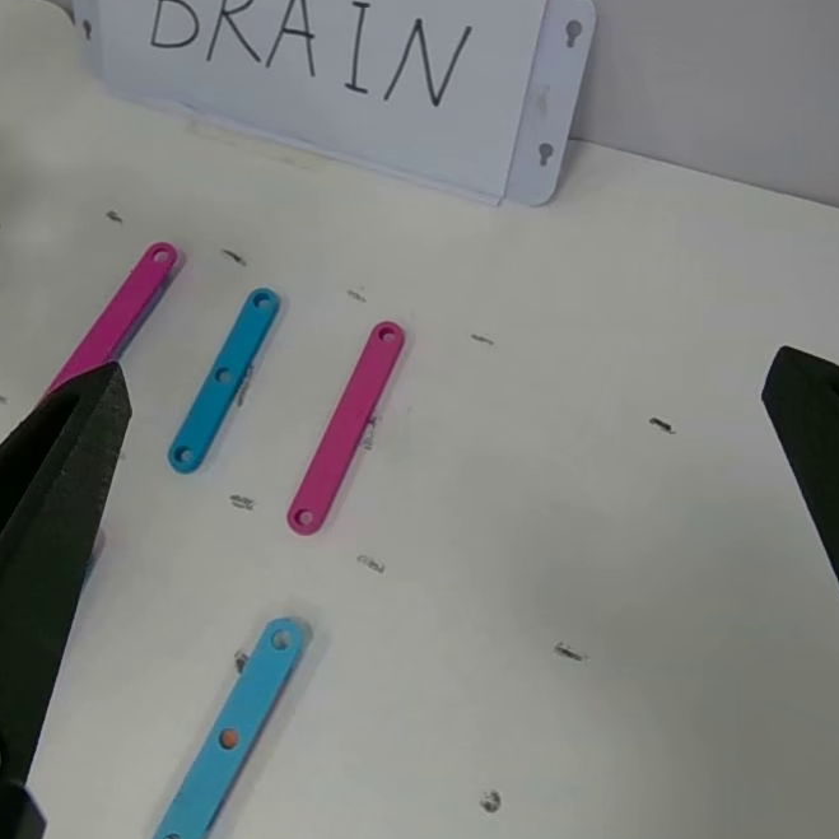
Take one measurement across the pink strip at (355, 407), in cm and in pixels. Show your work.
True size ≈ 12.9 cm
Edge pixels: (299, 532), (394, 324)
Size in the image = √((394 − 299)² + (532 − 324)²) = 229 px
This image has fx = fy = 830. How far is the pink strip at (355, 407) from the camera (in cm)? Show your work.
Distance = focal length × true size / size in the image = 830 × 12.9 / 229 = 46.8 cm
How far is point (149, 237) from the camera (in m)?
0.52
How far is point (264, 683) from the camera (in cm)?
38.9
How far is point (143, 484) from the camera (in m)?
0.45
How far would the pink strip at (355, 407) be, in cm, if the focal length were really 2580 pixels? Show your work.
Distance = focal length × true size / size in the image = 2580 × 12.9 / 229 = 145.3 cm
